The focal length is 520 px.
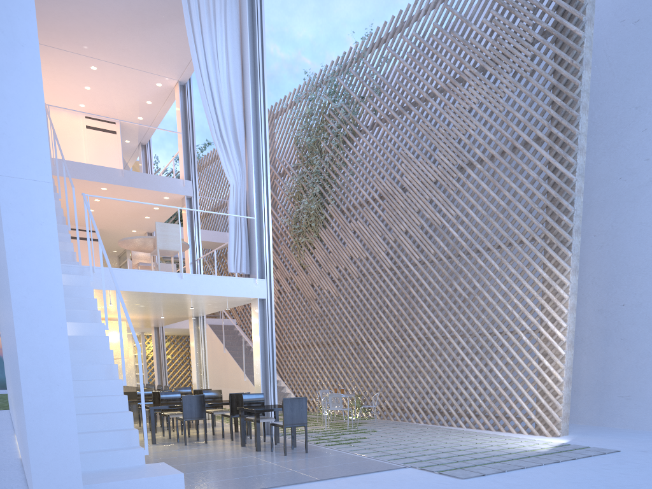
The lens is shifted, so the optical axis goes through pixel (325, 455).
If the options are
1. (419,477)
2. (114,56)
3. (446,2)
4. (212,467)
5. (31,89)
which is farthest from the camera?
(114,56)

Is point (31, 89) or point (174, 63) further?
point (174, 63)

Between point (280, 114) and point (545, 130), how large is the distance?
141 inches

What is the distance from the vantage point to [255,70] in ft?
14.3

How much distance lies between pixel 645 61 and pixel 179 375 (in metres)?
8.13

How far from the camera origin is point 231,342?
805 centimetres

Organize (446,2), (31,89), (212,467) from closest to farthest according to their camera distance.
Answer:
(31,89) → (212,467) → (446,2)

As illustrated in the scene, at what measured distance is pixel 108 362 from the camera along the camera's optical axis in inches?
131

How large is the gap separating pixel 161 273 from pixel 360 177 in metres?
2.99

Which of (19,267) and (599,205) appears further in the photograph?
(599,205)

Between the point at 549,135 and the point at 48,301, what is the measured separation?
419 cm

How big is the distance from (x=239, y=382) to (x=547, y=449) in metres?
4.85

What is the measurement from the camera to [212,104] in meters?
4.28

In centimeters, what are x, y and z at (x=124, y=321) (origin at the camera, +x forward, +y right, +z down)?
(596, -229, -152)

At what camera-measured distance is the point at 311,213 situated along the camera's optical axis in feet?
21.6

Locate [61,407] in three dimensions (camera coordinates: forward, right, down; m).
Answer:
(2.23, -1.13, -0.20)

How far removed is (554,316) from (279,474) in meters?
2.80

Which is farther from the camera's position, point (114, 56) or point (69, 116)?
point (69, 116)

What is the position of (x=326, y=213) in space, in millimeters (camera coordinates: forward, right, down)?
(6474, 4, -2985)

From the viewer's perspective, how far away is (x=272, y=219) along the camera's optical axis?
7385 mm

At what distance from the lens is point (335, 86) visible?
20.1 ft

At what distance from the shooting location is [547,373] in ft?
14.9

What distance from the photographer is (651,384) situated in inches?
186
